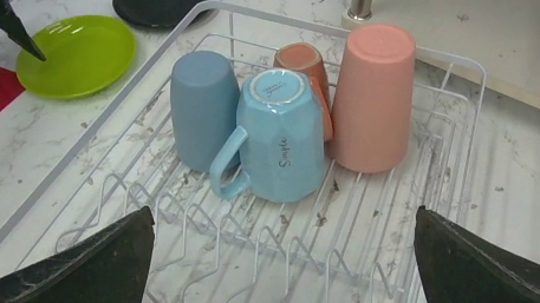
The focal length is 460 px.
Q: Where should a robot be, right or left of the salmon-pink mug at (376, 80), to push it away from the side edge of the picture it's nearest?
A: Right
Q: After mirroring the image left-to-right, would the salmon-pink mug sit to the right or left of the light-blue cup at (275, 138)?
A: Left
